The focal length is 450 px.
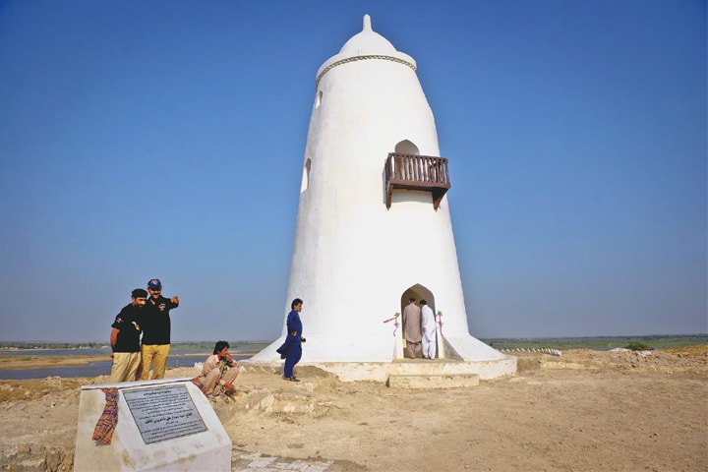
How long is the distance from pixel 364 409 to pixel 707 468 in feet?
13.9

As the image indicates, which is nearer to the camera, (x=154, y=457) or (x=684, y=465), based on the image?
(x=154, y=457)

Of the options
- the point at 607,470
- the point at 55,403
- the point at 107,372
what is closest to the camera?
the point at 607,470

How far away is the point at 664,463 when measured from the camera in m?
4.71

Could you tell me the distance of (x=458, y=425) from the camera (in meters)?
6.08

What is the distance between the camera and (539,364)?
513 inches

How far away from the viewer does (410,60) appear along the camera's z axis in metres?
13.5

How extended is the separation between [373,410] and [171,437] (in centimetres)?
375

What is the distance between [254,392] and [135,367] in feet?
5.78

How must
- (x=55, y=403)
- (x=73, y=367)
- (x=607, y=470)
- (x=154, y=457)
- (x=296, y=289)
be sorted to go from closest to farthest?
1. (x=154, y=457)
2. (x=607, y=470)
3. (x=55, y=403)
4. (x=296, y=289)
5. (x=73, y=367)

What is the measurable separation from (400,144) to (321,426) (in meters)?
8.79

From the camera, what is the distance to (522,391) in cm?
859

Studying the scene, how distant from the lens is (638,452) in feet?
16.5

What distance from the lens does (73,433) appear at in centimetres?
513

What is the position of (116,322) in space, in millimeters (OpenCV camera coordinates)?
(-2804, 1016, 5332)

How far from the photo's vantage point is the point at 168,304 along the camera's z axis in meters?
5.98

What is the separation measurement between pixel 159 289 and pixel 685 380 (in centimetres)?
1137

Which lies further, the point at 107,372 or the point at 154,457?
the point at 107,372

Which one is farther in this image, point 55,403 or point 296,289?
point 296,289

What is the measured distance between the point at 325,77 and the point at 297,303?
8027mm

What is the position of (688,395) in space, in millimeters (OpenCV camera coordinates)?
(6234, 2975, 8406)

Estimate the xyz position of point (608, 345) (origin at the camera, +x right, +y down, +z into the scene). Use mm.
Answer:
(31842, 13735, 56562)

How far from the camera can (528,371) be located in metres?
11.6
